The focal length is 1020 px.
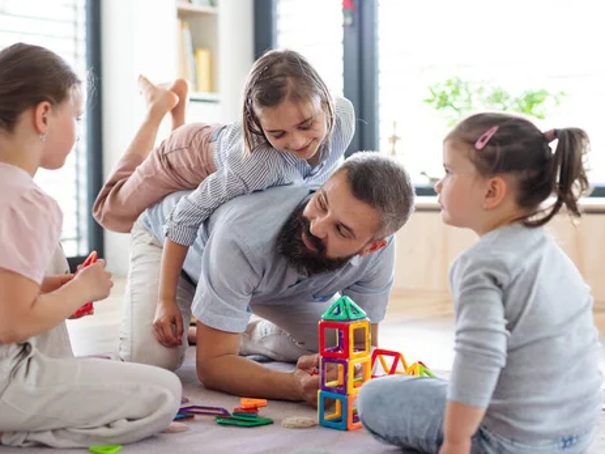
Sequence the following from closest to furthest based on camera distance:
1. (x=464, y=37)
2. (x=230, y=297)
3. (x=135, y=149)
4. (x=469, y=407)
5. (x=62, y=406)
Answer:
(x=469, y=407) → (x=62, y=406) → (x=230, y=297) → (x=135, y=149) → (x=464, y=37)

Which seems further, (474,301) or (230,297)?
(230,297)

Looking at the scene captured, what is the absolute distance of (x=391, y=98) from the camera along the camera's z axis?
462cm

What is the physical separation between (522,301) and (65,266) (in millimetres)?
922

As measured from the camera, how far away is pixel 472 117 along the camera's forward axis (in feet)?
5.10

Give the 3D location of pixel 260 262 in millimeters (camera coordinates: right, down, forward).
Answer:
(-85, 72, 2070)

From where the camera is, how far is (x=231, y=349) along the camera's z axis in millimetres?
2131

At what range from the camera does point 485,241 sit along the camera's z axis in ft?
4.97

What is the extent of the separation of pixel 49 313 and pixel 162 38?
10.2 feet

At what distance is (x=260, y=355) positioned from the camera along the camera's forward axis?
2.60m

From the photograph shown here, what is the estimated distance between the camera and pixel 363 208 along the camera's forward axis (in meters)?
1.87

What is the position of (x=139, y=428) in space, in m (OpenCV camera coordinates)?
(-0.28, 0.34, 1.74)

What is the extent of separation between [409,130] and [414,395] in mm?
3034

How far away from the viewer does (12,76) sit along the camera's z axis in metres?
1.70

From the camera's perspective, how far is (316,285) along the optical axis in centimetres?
225

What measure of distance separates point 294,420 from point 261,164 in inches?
22.1

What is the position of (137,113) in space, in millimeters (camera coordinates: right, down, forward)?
(-747, -516, 4607)

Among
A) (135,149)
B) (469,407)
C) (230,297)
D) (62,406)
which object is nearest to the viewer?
(469,407)

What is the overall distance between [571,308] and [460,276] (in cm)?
19

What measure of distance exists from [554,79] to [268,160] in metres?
2.31

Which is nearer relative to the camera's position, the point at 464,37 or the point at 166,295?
the point at 166,295

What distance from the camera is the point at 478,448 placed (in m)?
1.57

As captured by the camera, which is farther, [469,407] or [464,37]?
[464,37]
